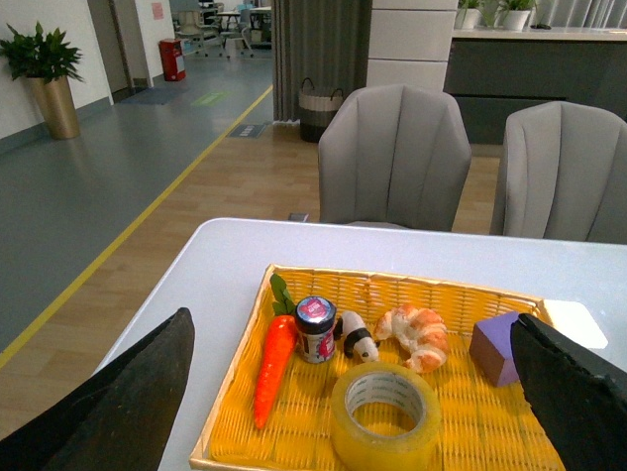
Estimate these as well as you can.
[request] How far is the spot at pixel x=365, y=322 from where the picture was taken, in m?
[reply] 0.560 metres
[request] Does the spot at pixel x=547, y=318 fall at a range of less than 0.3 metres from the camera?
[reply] No
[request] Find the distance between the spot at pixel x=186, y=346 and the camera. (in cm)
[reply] 9.6 centimetres
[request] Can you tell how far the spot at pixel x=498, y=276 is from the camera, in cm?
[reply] 69.2 centimetres
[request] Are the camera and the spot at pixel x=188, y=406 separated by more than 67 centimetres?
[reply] No
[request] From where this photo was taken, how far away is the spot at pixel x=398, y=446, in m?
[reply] 0.354 metres
